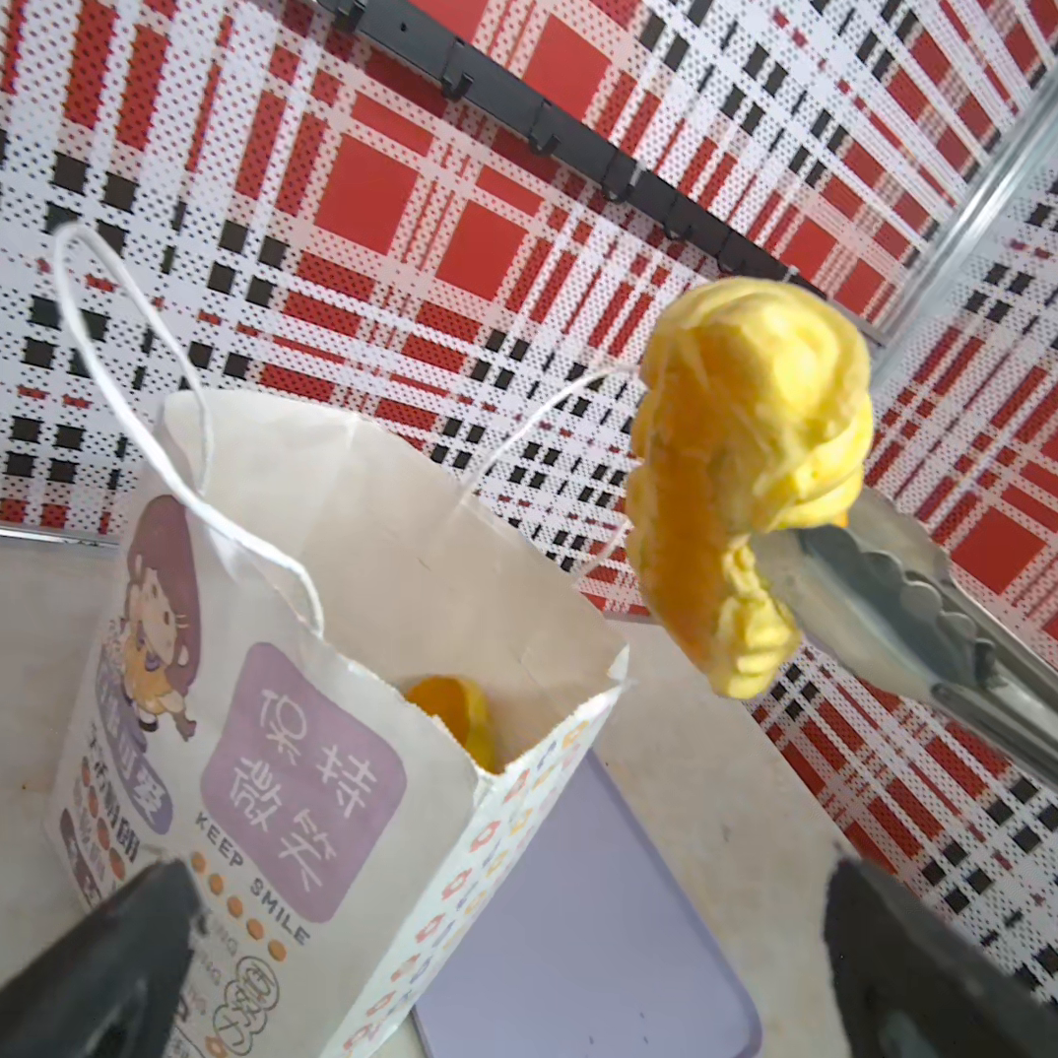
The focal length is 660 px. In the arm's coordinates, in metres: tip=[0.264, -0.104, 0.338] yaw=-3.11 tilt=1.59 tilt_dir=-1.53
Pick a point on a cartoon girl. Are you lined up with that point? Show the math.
Cartoon girl: pixel (161, 623)
Spot straight below the gripper: below the image
Offset right in the image ≈ -0.094 m
Offset up in the image ≈ 0.162 m
Image right, in the arm's axes = (cos(yaw), sin(yaw)) = (cos(-3.11), sin(-3.11)) = (-1.000, -0.032)
Image up, in the arm's axes = (-sin(yaw), cos(yaw)) = (0.032, -1.000)
Move = offset right · image right + offset up · image up = -0.094 · (-1.000, -0.032) + 0.162 · (0.032, -1.000) = (0.099, -0.159) m
New position = tip + move = (0.264, -0.104) + (0.099, -0.159) = (0.363, -0.263) m
Distance to move = √(0.099² + (-0.159)²) = 0.187 m
Lined up (within 0.02 m)? 0.187 ≥ 0.02, so no
